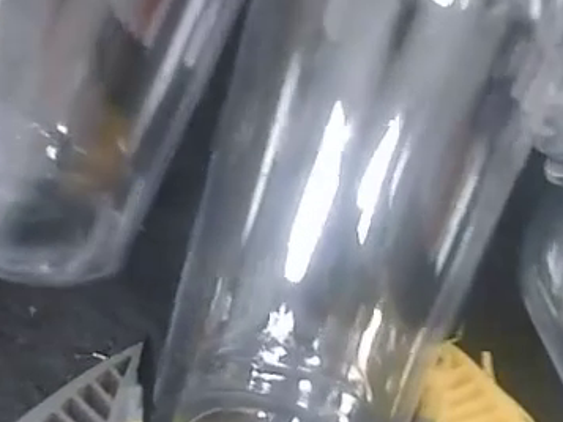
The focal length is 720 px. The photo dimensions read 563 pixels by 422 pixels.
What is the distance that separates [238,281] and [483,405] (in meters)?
0.042

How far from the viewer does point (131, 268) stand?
0.450 feet

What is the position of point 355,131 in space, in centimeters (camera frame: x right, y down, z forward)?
(1.1, -1.2, 11.0)

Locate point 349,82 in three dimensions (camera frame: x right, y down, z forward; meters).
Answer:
(0.010, -0.019, 0.108)

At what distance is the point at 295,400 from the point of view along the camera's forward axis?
0.374ft

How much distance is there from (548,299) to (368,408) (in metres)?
0.044

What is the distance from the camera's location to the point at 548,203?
0.135 meters

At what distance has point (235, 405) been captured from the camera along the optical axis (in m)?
0.114

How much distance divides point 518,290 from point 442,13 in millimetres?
60

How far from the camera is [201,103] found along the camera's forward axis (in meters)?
0.129

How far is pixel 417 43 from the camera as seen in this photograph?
0.108 meters

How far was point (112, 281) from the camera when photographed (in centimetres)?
13.8

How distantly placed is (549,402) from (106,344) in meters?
0.090

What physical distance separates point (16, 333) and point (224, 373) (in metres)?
0.051

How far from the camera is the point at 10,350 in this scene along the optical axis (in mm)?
141

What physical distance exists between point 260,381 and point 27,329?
55 millimetres

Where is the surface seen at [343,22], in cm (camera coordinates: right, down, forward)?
(0.9, -2.7, 10.7)

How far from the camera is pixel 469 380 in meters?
0.120
